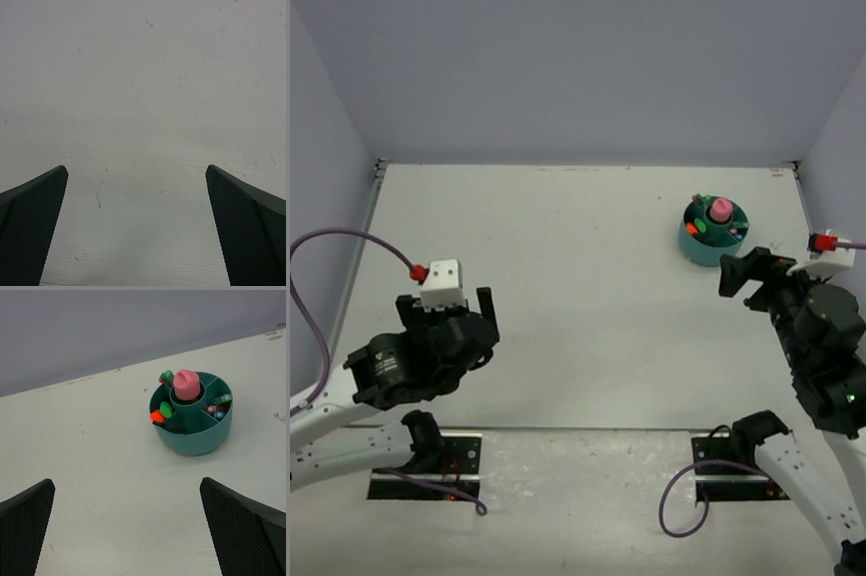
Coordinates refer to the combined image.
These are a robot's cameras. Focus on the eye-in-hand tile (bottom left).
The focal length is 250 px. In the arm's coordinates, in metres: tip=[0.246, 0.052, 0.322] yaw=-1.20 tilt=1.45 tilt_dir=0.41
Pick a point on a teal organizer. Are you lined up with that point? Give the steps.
Teal organizer: pixel (194, 439)
Where the gripper would land if lowered vertically: (191, 556)
Error right in the picture ≈ 0.036 m
Error up in the picture ≈ 0.172 m
Picture right, in the arm's axes = (cos(yaw), sin(yaw)) = (cos(-1.20), sin(-1.20)) = (0.362, -0.932)
Picture up, in the arm's axes = (-sin(yaw), cos(yaw)) = (0.932, 0.362)
Move = error right × picture right + error up × picture up = 0.036 × (0.362, -0.932) + 0.172 × (0.932, 0.362) = (0.173, 0.029) m
New position = tip + move = (0.246, 0.052) + (0.173, 0.029) = (0.419, 0.081) m
Distance to move = √(0.173² + 0.029²) = 0.175 m
Lined up (within 0.02 m)? 0.175 ≥ 0.02, so no
